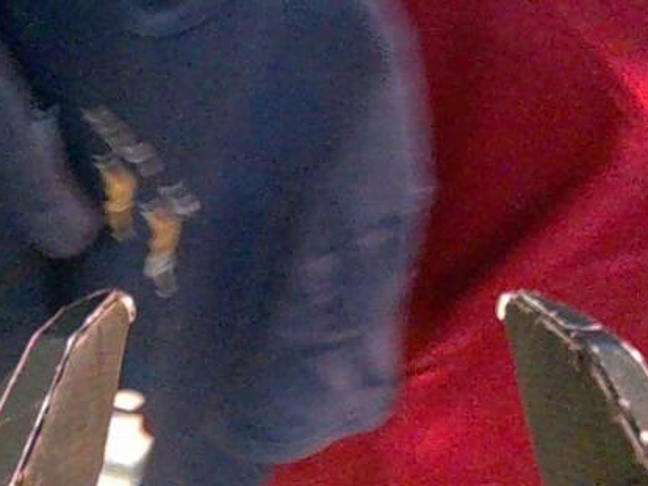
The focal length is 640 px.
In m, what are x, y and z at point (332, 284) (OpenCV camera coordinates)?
(0.003, 0.016, 0.249)

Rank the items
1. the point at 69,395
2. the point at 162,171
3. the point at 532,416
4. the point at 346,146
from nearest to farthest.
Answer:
the point at 69,395 → the point at 532,416 → the point at 346,146 → the point at 162,171

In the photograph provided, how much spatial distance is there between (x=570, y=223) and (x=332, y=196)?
0.307 feet

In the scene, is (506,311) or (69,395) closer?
(69,395)

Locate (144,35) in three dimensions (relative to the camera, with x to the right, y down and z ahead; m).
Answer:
(-0.083, -0.096, 0.284)

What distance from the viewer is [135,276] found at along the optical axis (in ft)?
1.24

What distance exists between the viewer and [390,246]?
0.24m

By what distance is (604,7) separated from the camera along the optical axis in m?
0.23

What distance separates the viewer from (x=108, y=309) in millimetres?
98

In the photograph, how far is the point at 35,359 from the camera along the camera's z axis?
0.08 metres

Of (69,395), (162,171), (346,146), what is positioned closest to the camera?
(69,395)

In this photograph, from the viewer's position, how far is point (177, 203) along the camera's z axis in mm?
322

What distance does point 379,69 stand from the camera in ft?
0.68

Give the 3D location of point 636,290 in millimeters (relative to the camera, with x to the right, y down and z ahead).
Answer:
(117, 18, 251)

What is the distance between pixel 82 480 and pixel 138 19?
0.24 meters

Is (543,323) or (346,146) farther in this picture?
(346,146)

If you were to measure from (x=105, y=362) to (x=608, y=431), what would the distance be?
2.73 inches

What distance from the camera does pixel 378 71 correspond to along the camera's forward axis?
206 mm

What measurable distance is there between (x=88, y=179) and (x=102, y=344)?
11.67 inches

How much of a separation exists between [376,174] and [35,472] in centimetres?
16.8

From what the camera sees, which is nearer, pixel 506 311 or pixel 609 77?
pixel 506 311

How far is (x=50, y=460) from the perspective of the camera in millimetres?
74

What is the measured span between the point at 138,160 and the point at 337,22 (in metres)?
0.17
